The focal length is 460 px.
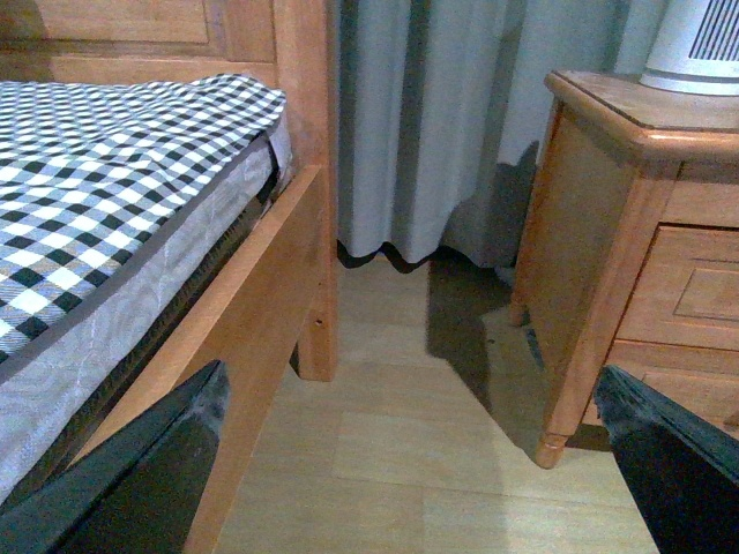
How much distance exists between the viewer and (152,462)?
0.073 metres

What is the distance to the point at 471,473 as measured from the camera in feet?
2.138

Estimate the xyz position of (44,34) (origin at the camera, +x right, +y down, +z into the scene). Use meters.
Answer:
(-0.410, -0.315, 0.577)

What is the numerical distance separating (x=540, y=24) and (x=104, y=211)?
2.722ft

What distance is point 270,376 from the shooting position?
414mm

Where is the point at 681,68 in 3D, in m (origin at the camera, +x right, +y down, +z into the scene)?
(0.388, -0.267, 0.566)

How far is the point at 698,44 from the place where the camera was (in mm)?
548

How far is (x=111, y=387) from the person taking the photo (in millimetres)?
240

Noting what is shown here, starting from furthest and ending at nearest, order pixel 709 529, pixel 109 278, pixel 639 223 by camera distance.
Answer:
pixel 639 223, pixel 109 278, pixel 709 529

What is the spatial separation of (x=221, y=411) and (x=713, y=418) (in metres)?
0.676

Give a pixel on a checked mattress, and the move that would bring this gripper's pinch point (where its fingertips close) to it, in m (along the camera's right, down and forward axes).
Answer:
(103, 174), offset (-0.171, -0.088, 0.177)

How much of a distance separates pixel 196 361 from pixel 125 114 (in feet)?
0.900

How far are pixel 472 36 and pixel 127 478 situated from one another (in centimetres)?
95.1

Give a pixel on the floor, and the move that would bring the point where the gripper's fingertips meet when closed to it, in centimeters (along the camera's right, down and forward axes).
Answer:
[393, 439], offset (2.8, 21.5, 59.9)

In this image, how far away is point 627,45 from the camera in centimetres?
76.2

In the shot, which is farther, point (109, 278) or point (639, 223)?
point (639, 223)

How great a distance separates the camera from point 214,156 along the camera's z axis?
351 mm

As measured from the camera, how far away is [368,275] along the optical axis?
1113 millimetres

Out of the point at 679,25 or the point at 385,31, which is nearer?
the point at 679,25
